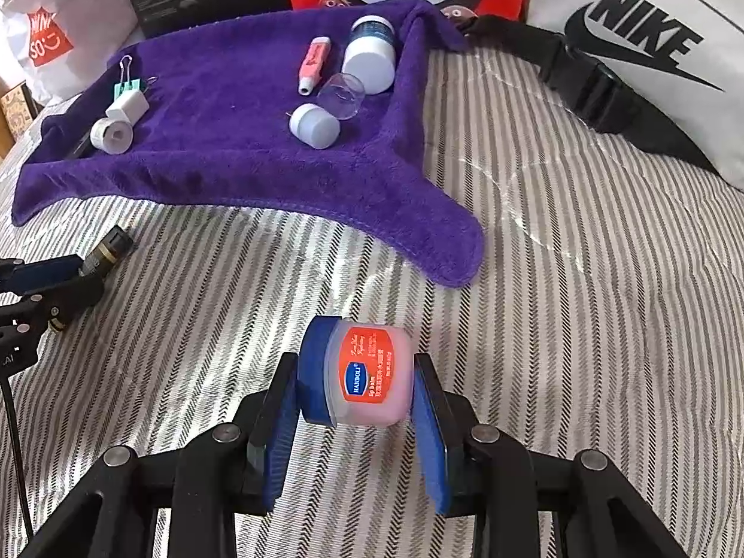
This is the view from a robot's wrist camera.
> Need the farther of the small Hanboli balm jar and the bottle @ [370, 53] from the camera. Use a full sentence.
Of the small Hanboli balm jar and the bottle @ [370, 53], the one with the larger depth is the bottle.
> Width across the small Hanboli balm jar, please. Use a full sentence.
The physical width of the small Hanboli balm jar comes out to 3.5 cm.
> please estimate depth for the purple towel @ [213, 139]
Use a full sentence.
The purple towel @ [213, 139] lies at roughly 23.3 cm from the camera.
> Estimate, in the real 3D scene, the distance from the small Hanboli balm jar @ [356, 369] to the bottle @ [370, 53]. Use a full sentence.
The 3D distance between the small Hanboli balm jar @ [356, 369] and the bottle @ [370, 53] comes to 19.8 cm.
